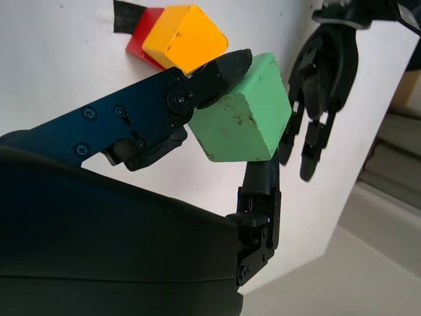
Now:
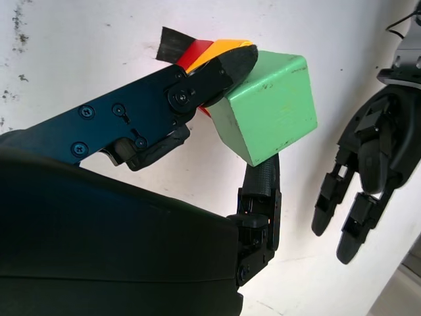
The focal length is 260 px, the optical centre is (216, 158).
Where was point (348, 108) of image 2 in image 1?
[292, 49]
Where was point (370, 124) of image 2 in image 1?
[309, 62]
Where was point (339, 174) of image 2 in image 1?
[293, 109]
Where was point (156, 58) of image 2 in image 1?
[114, 31]
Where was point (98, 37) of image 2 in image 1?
[55, 20]
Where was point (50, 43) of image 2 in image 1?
[10, 32]
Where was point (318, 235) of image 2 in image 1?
[284, 164]
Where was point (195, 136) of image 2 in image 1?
hidden
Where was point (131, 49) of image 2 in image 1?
[89, 26]
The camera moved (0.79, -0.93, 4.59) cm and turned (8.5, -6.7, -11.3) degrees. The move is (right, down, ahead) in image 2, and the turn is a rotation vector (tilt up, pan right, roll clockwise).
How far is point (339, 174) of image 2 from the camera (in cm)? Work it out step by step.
Match in image 1: (293, 109)
Lens distortion: small
Corrected for the turn = (293, 109) rotated by (-8.5, 6.7, 11.3) degrees = (331, 166)
Disparity in x = 331 − 339 = -8 px, too small to triangulate
Depth ≈ 31.4 cm
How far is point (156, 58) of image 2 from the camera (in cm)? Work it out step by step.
Match in image 1: (114, 31)
Lens distortion: small
Corrected for the turn = (114, 31) rotated by (-8.5, 6.7, 11.3) degrees = (173, 66)
Disparity in x = 173 − 156 = 17 px
Pixels from centre = 173 − 216 = -43 px
Depth = (focal length × move right − pixels from centre × move ahead) ÷ disparity = (260 × 0.79 − (-43) × 4.59) ÷ 17 = (205.4 − (-197.37)) ÷ 17 = 402.77 ÷ 17 = 23.7 cm
